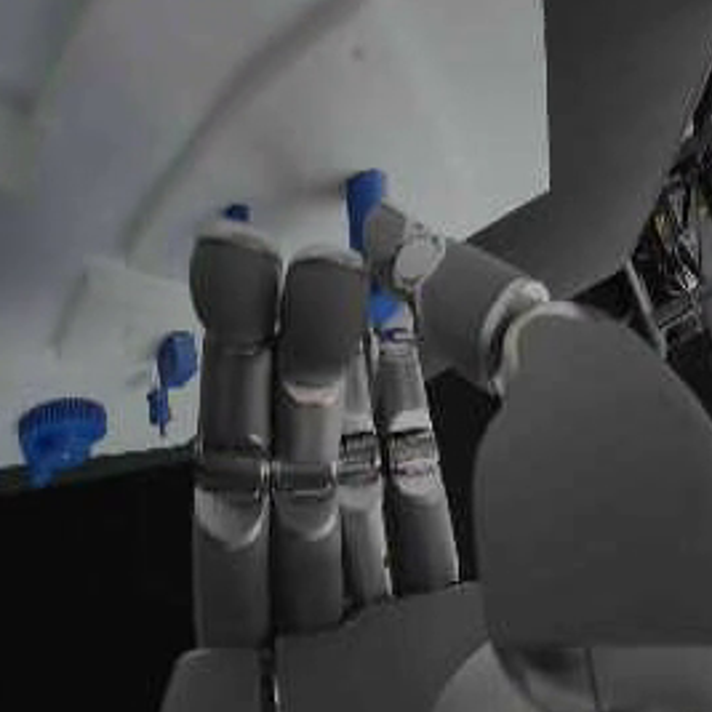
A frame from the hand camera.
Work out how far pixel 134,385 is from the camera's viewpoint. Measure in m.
0.22
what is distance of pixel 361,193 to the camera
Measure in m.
0.13
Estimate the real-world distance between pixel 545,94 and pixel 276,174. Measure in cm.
12
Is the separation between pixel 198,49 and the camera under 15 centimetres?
Yep
